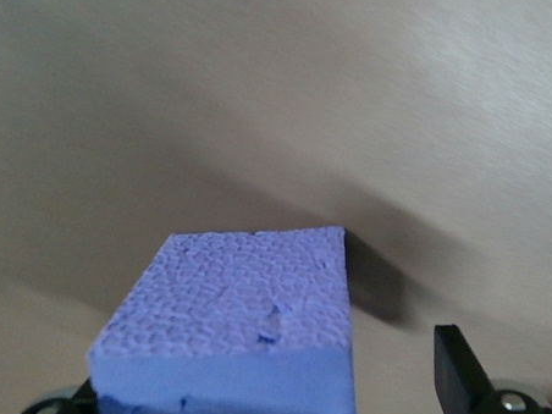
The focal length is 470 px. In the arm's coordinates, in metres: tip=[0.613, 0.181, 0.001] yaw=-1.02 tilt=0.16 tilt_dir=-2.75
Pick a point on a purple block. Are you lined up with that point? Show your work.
Purple block: at (222, 353)
Going straight down, the gripper lands at: (298, 321)
Gap right in the image ≈ -0.011 m
Gap up in the image ≈ 0.035 m (measured in the arm's xy plane; from this camera angle, the point appears below the landing spot)
Image right, in the arm's axes = (cos(yaw), sin(yaw)) = (cos(-1.02), sin(-1.02)) = (0.523, -0.852)
Image up, in the arm's axes = (-sin(yaw), cos(yaw)) = (0.852, 0.523)
Move = gap right * image right + gap up * image up = -0.011 * (0.523, -0.852) + 0.035 * (0.852, 0.523) = (0.024, 0.028) m
Goal = tip + move = (0.613, 0.181) + (0.024, 0.028) = (0.637, 0.209) m
Length of the move = sqrt(0.024^2 + 0.028^2) = 0.037 m
Lined up (within 0.02 m)? 0.037 >= 0.02, so no
